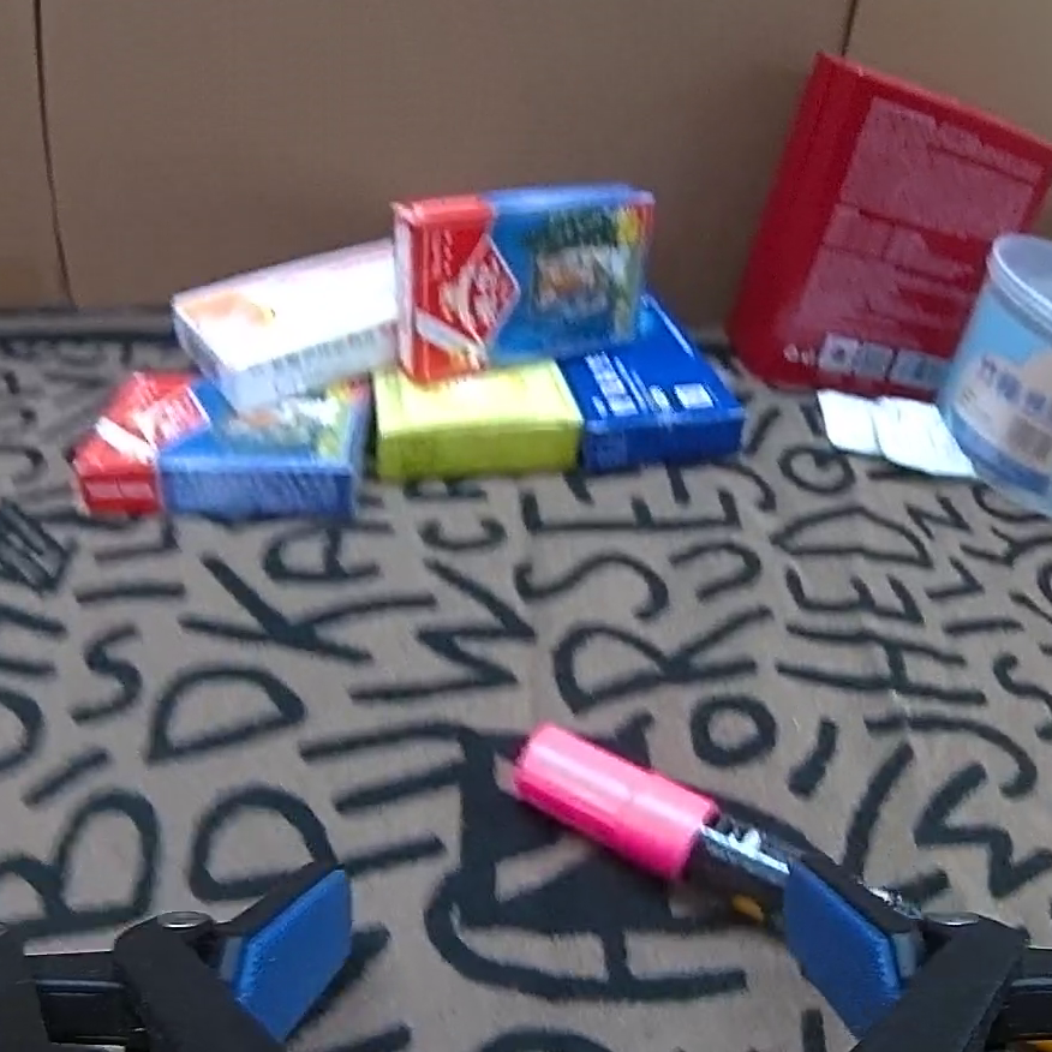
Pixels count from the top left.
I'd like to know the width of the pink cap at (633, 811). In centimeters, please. 1.8 centimeters wide.
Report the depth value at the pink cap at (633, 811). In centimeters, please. Roughly 18.5 centimeters.
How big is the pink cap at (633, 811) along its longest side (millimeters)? It comes to about 42 millimeters.
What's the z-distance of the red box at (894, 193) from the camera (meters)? 0.294 meters from the camera.
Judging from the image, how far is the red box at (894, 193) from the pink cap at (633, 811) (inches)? Close to 10.2 inches.
